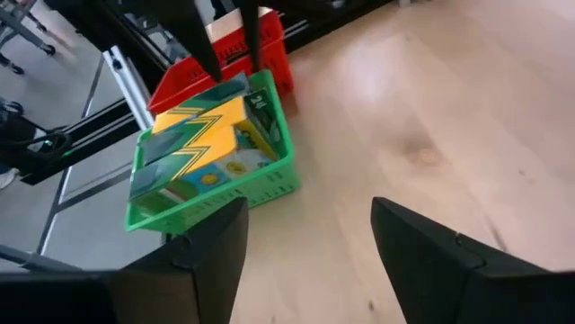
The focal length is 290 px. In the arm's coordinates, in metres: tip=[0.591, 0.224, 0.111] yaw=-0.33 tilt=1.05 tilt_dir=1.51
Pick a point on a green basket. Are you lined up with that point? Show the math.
Green basket: pixel (274, 180)
Going straight down, the gripper lands at: (375, 282)
Error right in the picture ≈ -0.060 m
Error up in the picture ≈ 0.076 m
Picture right, in the arm's axes = (cos(yaw), sin(yaw)) = (cos(-0.33), sin(-0.33)) = (0.946, -0.324)
Picture up, in the arm's axes = (-sin(yaw), cos(yaw)) = (0.324, 0.946)
Move = error right × picture right + error up × picture up = -0.060 × (0.946, -0.324) + 0.076 × (0.324, 0.946) = (-0.032, 0.091) m
Target = tip + move = (0.591, 0.224) + (-0.032, 0.091) = (0.559, 0.315) m
Distance to move = √((-0.032)² + 0.091²) = 0.096 m
Lined up (within 0.02 m)? 0.096 ≥ 0.02, so no
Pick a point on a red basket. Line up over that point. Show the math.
Red basket: pixel (182, 76)
Going straight down, the gripper lands at: (375, 282)
Error right in the picture ≈ -0.184 m
Error up in the picture ≈ 0.254 m
Picture right, in the arm's axes = (cos(yaw), sin(yaw)) = (cos(-0.33), sin(-0.33)) = (0.946, -0.324)
Picture up, in the arm's axes = (-sin(yaw), cos(yaw)) = (0.324, 0.946)
Move = error right × picture right + error up × picture up = -0.184 × (0.946, -0.324) + 0.254 × (0.324, 0.946) = (-0.092, 0.300) m
Target = tip + move = (0.591, 0.224) + (-0.092, 0.300) = (0.499, 0.524) m
Distance to move = √((-0.092)² + 0.300²) = 0.314 m
Lined up before the move (within 0.02 m)? 0.314 ≥ 0.02, so no
